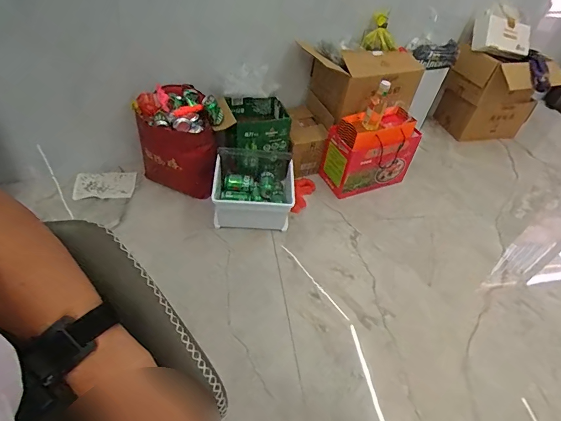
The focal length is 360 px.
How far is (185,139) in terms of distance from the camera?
1382 millimetres

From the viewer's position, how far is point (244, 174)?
1542 mm

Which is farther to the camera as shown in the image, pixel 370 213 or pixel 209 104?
pixel 370 213

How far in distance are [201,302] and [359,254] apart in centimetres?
64.0

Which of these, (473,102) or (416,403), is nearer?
(416,403)

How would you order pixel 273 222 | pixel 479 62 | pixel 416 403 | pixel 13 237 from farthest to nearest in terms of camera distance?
pixel 479 62, pixel 273 222, pixel 416 403, pixel 13 237

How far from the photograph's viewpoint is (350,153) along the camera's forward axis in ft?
5.012

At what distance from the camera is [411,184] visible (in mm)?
1779

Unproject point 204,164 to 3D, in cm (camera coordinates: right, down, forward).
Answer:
(-31.8, -19.1, 151.1)

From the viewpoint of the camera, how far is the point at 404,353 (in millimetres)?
1203

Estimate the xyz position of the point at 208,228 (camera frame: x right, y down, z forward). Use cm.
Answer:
(-28.6, 7.3, 143.6)

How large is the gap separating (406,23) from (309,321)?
153.3 centimetres

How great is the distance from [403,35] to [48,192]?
1.843 m

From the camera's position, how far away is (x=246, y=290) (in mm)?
1319

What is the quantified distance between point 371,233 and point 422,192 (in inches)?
15.51

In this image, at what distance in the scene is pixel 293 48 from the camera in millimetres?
1501

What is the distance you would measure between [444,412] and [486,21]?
177.9cm

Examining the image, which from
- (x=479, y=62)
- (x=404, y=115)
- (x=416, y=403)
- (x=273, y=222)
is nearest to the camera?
(x=416, y=403)

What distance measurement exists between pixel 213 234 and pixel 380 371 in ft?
2.506

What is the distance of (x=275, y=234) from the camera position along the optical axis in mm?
1500

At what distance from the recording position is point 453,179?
6.189 ft

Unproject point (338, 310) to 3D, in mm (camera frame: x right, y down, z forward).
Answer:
(205, 355, 1283)

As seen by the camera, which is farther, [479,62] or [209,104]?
[479,62]
